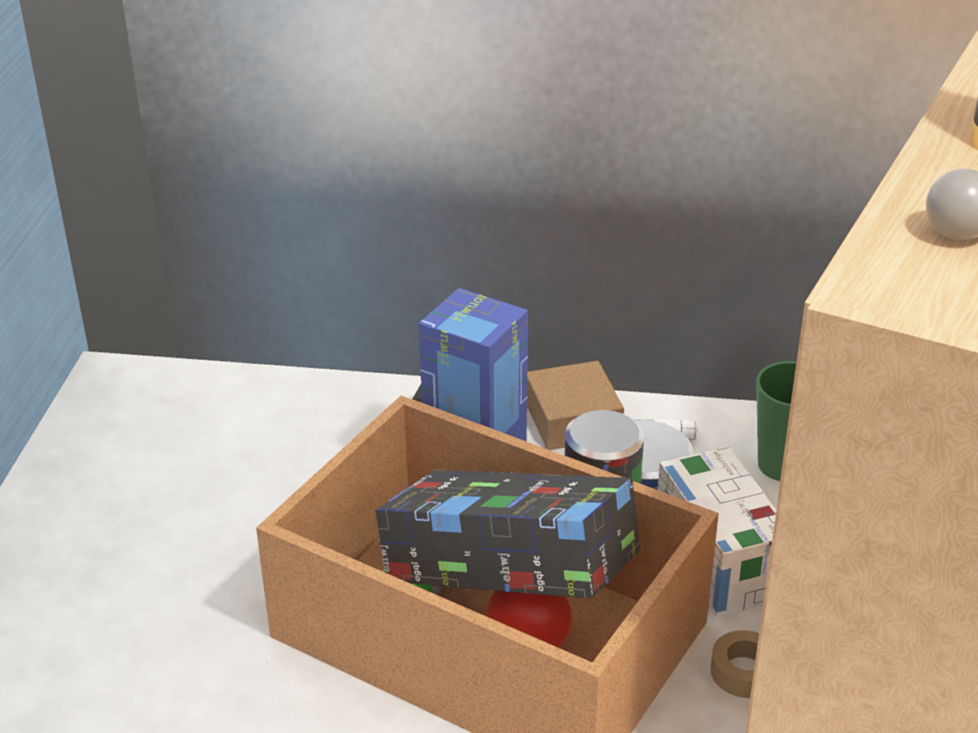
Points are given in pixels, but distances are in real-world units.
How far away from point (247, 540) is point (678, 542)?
1.272ft

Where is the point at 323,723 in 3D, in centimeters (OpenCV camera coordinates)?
(-12.7, 27.6, 116.2)

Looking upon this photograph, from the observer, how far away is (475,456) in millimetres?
1279

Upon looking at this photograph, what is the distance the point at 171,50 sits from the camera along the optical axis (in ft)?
5.547

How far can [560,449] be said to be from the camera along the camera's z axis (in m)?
1.433

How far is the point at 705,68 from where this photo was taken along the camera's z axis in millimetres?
1619

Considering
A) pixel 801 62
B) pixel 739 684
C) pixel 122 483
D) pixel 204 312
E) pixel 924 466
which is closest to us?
pixel 924 466

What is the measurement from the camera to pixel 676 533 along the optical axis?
47.21 inches

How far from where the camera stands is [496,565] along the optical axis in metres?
1.132

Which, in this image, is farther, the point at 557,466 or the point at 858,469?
the point at 557,466

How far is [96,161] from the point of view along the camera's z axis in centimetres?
361.9

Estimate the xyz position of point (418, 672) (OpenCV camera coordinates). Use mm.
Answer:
(-54, 234, 1150)

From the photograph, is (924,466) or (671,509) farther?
(671,509)

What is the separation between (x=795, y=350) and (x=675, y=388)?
0.155 metres

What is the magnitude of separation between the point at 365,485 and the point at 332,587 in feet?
0.471

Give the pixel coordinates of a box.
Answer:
(567, 398)

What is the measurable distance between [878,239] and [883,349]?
10.0 centimetres

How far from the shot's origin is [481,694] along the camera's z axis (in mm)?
1122
